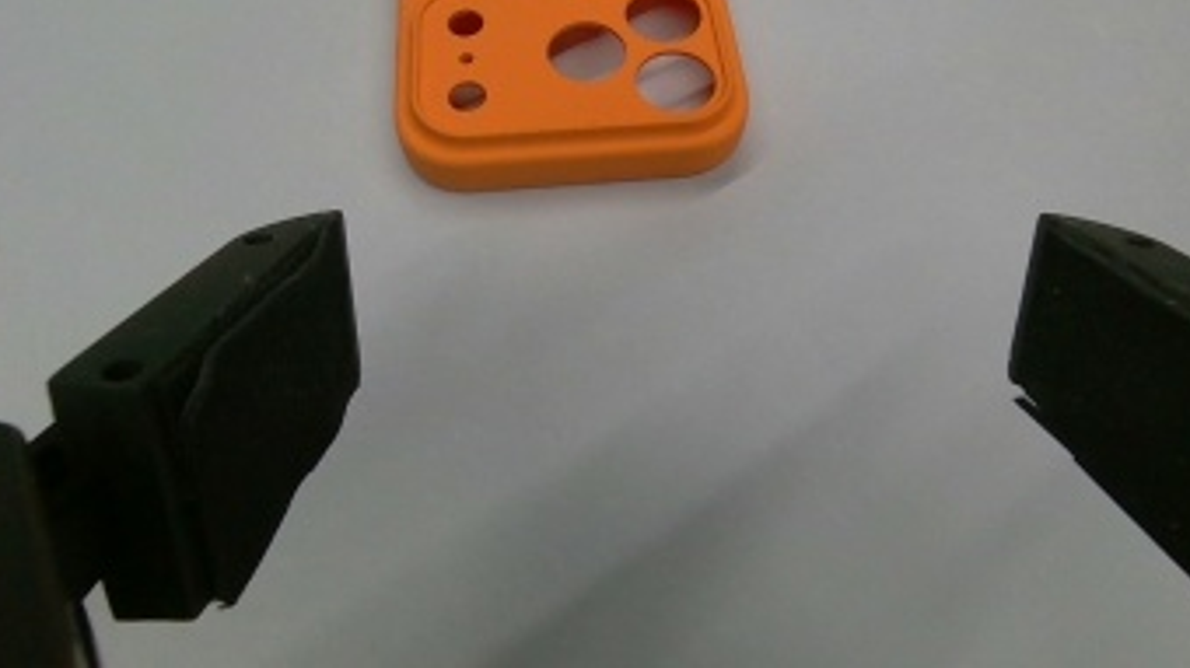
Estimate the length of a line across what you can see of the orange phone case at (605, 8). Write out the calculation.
Real span ~ 7.3 cm
Edge pixels: (400, 8), (726, 8)
Span in the image = 726 - 400 = 326 px
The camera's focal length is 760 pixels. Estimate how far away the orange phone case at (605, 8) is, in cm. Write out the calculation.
Depth = focal length * real span / span in the image = 760 * 7.3 / 326 = 17.0 cm
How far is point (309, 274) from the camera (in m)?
0.076
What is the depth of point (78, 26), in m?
0.177
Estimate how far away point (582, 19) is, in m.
0.169
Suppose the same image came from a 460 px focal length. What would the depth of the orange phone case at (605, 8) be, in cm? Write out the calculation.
Depth = focal length * real span / span in the image = 460 * 7.3 / 326 = 10.3 cm
